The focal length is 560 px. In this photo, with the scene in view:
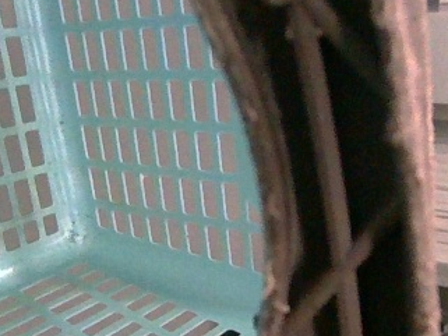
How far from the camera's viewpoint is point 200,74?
28.4 cm

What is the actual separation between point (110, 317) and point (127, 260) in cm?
4.9

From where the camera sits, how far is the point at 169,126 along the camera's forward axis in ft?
1.01

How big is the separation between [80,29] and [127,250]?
133 mm

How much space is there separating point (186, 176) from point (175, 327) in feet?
0.27

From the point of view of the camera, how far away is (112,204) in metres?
0.35

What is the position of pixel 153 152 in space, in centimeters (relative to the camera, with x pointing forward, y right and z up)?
(32.0, -4.0, 0.8)

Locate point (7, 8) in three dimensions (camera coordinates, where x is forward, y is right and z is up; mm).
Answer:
(322, -118, 86)

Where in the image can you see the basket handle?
[303,154]

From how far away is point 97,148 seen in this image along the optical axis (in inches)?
13.67

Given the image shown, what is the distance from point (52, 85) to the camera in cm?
34.8

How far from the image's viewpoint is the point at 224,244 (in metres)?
0.30

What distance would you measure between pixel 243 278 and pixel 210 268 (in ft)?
0.07

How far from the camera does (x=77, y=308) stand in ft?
1.05

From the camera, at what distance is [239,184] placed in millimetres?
288
